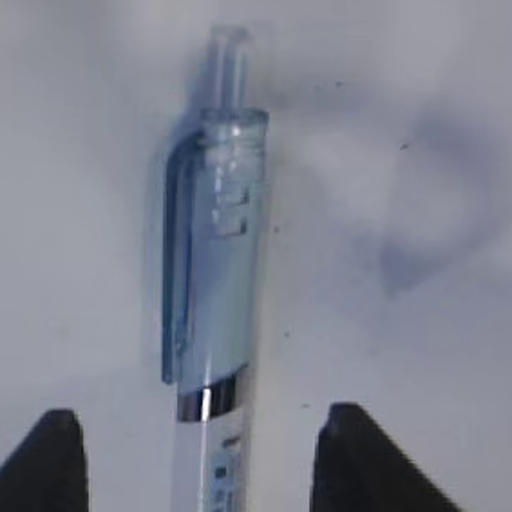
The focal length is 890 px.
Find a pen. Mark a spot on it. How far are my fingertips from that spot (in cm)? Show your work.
Where the fingertips would meet: at (191, 431), depth ≈ 12.1 cm
Pen: at (216, 176), depth ≈ 13.9 cm
Forward = object depth − fingertip depth = 13.9 − 12.1 = 1.8 cm
Right of the fingertips ≈ 0.4 cm
Down from the fingertips ≈ -3.6 cm
Total distance = √(forward² + right² + down²) = √(1.8² + 0.4² + (-3.6)²) = 4.0 cm
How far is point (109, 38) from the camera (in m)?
0.144
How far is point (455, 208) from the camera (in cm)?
14.0
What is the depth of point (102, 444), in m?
0.164
